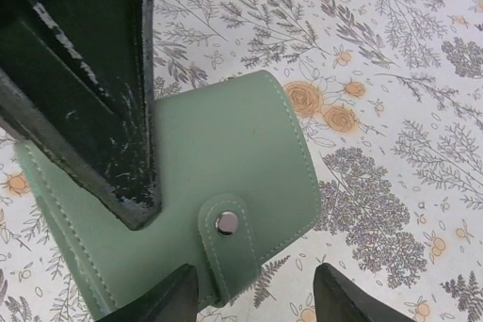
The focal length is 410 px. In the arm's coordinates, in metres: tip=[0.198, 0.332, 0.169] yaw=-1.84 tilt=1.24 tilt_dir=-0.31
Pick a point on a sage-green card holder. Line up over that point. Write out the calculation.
Sage-green card holder: pixel (232, 152)
Where the gripper would land: (251, 280)
Error right in the picture ~ -0.009 m
Error up in the picture ~ 0.048 m
Picture right, in the arm's axes = (cos(yaw), sin(yaw)) = (cos(-1.84), sin(-1.84)) = (-0.266, -0.964)
Picture up, in the arm's axes = (-sin(yaw), cos(yaw)) = (0.964, -0.266)
Move = error right * picture right + error up * picture up = -0.009 * (-0.266, -0.964) + 0.048 * (0.964, -0.266) = (0.049, -0.004) m
Target = tip + move = (0.198, 0.332) + (0.049, -0.004) = (0.247, 0.328) m
Distance to move = sqrt(0.049**2 + (-0.004)**2) = 0.049 m
Lined up to begin with (within 0.02 m)? 0.049 >= 0.02, so no
